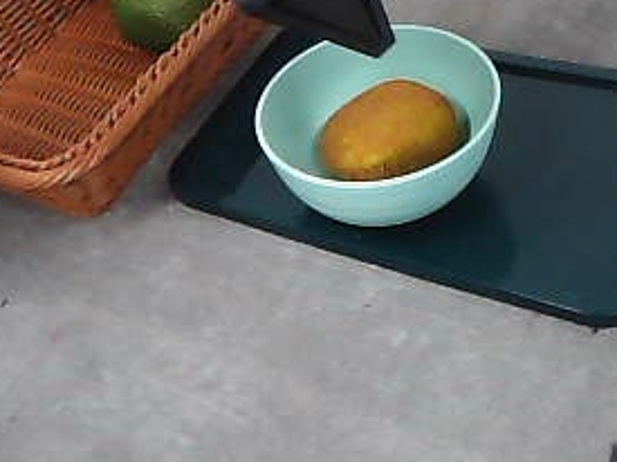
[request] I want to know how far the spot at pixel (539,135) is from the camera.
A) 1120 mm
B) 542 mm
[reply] B)
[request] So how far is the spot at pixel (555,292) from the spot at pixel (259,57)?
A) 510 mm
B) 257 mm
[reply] B)
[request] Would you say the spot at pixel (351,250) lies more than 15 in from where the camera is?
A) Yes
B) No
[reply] A)
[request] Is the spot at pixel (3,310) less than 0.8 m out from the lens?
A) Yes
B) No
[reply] A)
